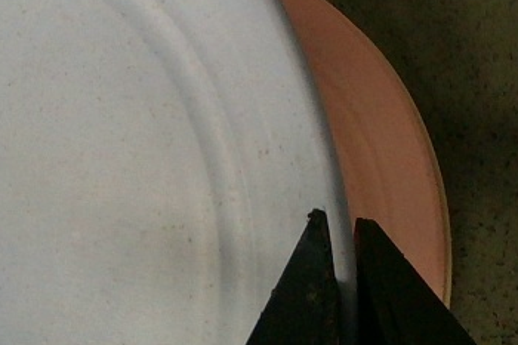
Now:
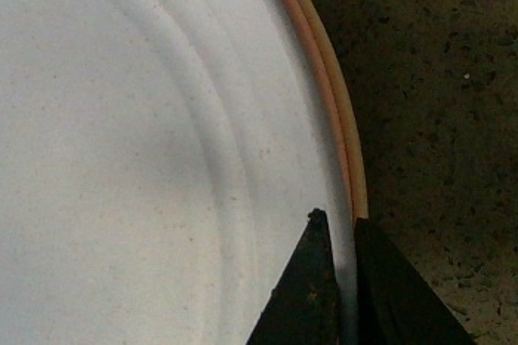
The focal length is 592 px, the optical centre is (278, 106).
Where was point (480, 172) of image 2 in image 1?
out of view
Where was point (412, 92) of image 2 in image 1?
[477, 192]
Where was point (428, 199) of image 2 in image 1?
[483, 274]
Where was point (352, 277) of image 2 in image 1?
on the gripper
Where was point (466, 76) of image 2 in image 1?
out of view
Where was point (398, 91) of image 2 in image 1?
[467, 190]
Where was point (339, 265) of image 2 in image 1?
on the gripper
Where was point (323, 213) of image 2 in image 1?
on the gripper
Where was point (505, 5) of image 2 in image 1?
out of view
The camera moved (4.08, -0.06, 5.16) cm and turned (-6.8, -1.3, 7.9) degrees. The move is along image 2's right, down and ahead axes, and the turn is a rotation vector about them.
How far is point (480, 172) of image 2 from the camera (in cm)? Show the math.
In image 1: out of view, so can't triangulate
Depth ≈ 14.3 cm
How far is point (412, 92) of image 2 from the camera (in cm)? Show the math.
In image 1: (477, 192)
Lens distortion: small
Without the rotation = (477, 192) rotated by (6.8, 1.3, -7.9) degrees = (496, 93)
Shift in x = 496 - 412 = 84 px
Pixels from centre = 496 - 278 = 218 px
Depth = (focal length × move right - pixels from centre × move ahead) / shift = (592 × 4.08 - 218 × 5.16) / 84 = (2415.36 - 1124.88) / 84 = 1290.48 / 84 = 15.4 cm
